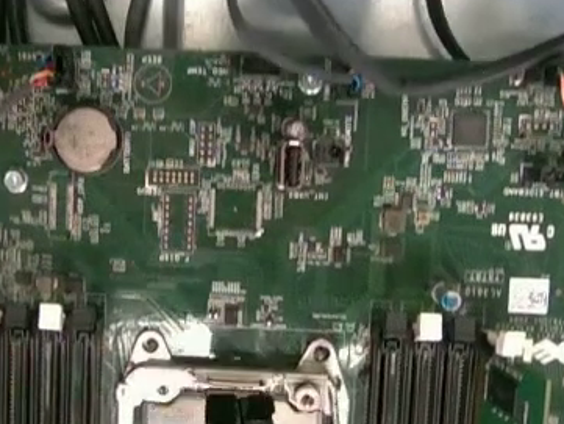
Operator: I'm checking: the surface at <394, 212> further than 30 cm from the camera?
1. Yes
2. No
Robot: 2
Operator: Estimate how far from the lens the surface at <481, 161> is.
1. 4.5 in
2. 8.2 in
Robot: 2
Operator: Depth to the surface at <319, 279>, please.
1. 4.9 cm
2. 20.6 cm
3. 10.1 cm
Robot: 2
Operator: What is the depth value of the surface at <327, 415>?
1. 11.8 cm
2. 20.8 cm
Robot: 2
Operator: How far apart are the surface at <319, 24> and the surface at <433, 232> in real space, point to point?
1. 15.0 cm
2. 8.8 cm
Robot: 2
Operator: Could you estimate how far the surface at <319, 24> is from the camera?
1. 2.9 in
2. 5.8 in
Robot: 2
